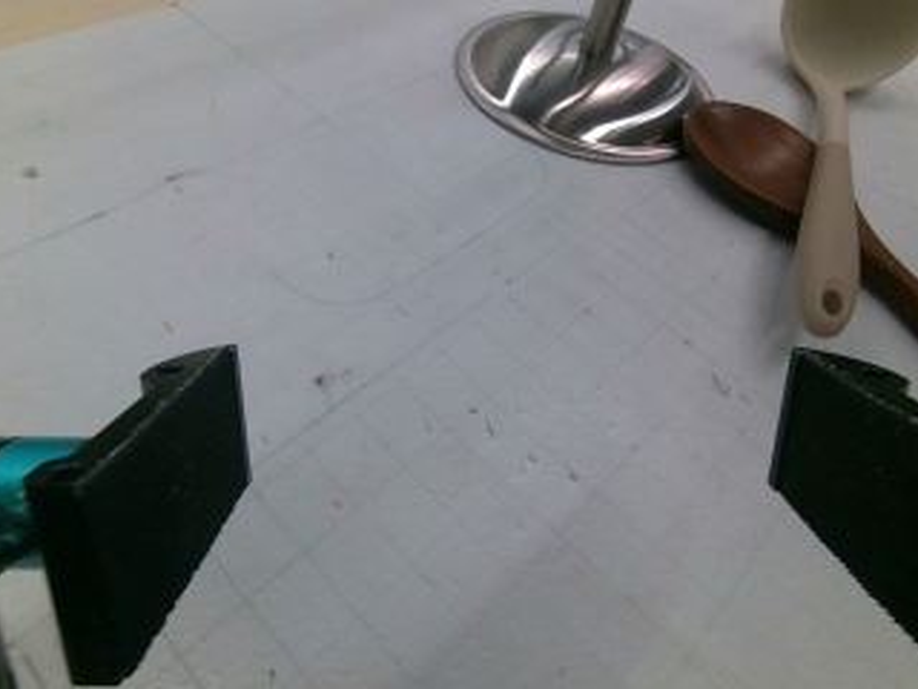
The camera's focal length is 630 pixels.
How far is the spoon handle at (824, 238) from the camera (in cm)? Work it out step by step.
Actual size ≈ 2.2 cm
Edge pixels: (798, 238), (856, 238)
Apparent size = 856 - 798 = 58 px
Depth = focal length × actual size / apparent size = 630 × 2.2 / 58 = 23.9 cm
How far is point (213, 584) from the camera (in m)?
0.168
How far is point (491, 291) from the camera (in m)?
0.246
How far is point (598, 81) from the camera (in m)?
0.339
